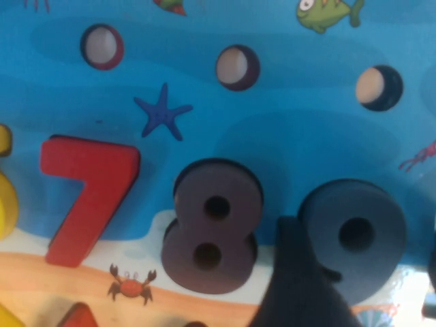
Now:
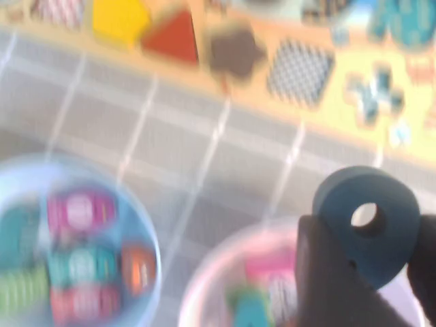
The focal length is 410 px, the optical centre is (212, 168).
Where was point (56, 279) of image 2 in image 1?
out of view
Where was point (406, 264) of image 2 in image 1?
on the gripper
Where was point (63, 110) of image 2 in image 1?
out of view
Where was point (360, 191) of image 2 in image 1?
out of view
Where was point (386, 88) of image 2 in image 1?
out of view
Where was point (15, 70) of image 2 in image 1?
out of view
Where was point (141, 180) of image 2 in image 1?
out of view
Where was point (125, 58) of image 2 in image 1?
out of view
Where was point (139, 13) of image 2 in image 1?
out of view
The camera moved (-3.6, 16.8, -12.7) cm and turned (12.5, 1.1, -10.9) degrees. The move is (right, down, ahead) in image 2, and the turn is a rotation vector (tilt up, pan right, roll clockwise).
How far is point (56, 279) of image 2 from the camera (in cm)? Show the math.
Match in image 1: out of view, so can't triangulate
Estimated depth ≈ 24.3 cm
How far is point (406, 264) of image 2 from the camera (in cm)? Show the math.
Match in image 1: it moves with the camera, so can't triangulate
Estimated depth ≈ 11.8 cm
